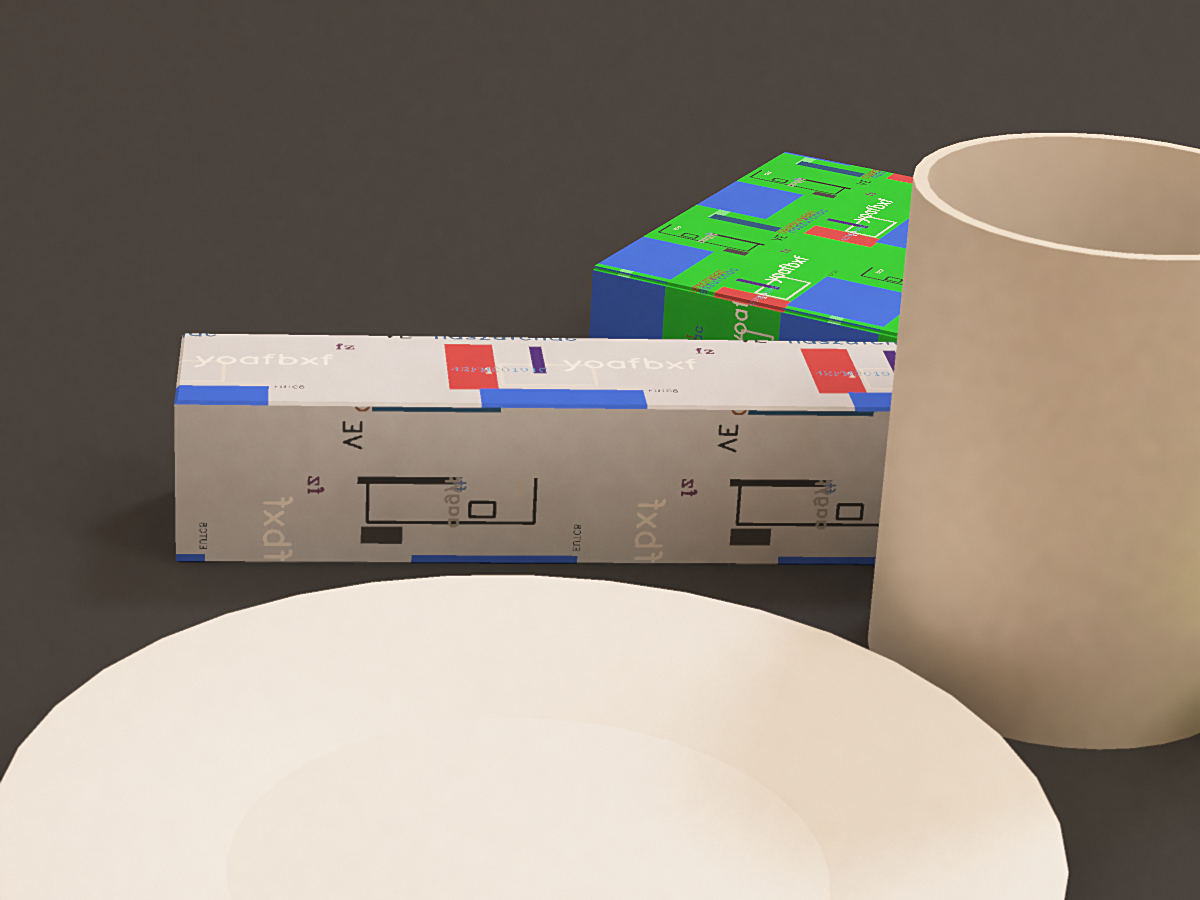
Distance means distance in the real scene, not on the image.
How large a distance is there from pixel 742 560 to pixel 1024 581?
0.103 m

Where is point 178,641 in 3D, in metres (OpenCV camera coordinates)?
(-0.090, 0.041, 0.599)

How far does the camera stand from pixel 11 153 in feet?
3.125

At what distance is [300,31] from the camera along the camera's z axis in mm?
1113

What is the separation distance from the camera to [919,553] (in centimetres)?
61.4

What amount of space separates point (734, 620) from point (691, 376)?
8.3cm

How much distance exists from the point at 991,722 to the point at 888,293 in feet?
0.649

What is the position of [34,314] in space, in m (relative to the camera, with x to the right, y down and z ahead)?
(-0.164, -0.039, 0.816)

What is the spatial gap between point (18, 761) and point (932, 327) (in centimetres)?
20.9

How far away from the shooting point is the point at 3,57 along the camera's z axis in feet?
3.474

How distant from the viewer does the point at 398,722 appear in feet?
1.952

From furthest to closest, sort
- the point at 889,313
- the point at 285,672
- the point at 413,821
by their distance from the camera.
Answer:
the point at 889,313, the point at 285,672, the point at 413,821

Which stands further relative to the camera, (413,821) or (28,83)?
(28,83)

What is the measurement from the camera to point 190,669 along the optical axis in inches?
23.30

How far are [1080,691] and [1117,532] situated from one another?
3.8 cm

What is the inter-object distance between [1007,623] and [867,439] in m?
0.085

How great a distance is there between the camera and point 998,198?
642mm

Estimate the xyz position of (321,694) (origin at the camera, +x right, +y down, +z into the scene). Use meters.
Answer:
(-0.059, 0.052, 0.595)

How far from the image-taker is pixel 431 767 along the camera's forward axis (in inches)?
22.82

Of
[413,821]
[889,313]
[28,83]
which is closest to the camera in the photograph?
[413,821]

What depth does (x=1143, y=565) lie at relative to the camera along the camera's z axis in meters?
0.592

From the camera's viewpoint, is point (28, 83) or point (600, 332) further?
point (28, 83)
